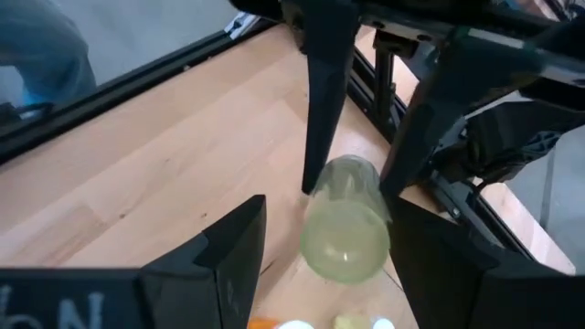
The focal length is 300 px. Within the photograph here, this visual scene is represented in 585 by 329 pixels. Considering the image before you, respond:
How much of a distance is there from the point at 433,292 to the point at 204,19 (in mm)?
1639

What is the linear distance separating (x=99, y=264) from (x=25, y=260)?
5.1cm

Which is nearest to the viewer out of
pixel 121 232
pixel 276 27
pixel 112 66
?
pixel 121 232

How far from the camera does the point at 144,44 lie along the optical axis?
1.251m

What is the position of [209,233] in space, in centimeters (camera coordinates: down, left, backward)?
(1.8, 2.1, -7.7)

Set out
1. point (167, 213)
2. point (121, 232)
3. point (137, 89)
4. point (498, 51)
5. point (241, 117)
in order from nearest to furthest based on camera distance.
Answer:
point (498, 51) → point (121, 232) → point (167, 213) → point (137, 89) → point (241, 117)

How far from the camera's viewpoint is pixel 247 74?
0.405 meters

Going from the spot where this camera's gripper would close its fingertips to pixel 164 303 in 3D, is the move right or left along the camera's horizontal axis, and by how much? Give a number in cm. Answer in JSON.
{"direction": "left", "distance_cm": 2.9}

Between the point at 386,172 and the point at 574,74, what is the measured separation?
0.259 feet

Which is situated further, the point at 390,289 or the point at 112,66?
the point at 112,66

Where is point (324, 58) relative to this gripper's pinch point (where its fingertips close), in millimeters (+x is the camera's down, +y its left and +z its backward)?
(-62, -3, -12)

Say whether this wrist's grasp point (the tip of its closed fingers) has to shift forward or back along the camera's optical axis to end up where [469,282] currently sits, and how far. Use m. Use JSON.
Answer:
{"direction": "back", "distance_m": 0.050}

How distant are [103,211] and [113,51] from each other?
1158 mm

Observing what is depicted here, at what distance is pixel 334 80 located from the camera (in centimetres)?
12.2

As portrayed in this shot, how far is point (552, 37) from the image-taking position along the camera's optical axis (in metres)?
0.112

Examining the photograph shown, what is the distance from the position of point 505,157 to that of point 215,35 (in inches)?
16.18

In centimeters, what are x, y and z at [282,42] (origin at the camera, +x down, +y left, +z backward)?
(-18.9, 1.3, -46.0)

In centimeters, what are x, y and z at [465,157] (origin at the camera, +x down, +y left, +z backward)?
(-0.9, -25.3, -42.8)

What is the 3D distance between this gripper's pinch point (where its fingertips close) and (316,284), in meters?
0.212

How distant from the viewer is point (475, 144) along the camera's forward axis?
40.5 cm

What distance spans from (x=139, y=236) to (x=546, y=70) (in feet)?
1.007

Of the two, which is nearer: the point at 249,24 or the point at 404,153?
the point at 404,153

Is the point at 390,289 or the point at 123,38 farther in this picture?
the point at 123,38

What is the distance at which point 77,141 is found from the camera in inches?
11.05

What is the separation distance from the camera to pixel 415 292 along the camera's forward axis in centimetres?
7.9

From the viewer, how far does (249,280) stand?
0.092 m

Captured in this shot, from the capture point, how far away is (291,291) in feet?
0.918
